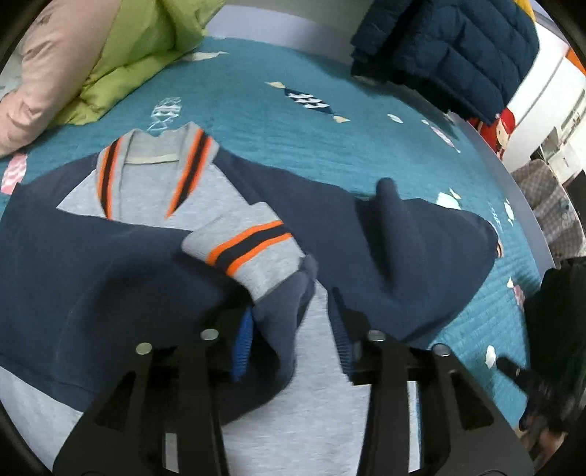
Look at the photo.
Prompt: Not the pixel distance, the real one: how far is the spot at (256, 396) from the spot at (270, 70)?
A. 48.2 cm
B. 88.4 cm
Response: A

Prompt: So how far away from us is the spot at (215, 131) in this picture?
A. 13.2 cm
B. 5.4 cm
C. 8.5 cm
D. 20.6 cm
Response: D

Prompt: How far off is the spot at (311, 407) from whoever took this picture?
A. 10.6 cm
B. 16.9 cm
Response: A

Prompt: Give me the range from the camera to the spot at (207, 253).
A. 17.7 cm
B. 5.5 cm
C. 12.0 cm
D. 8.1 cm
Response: C

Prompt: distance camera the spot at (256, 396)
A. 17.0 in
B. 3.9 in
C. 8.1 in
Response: B

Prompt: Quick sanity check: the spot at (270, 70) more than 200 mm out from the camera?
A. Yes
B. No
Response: A

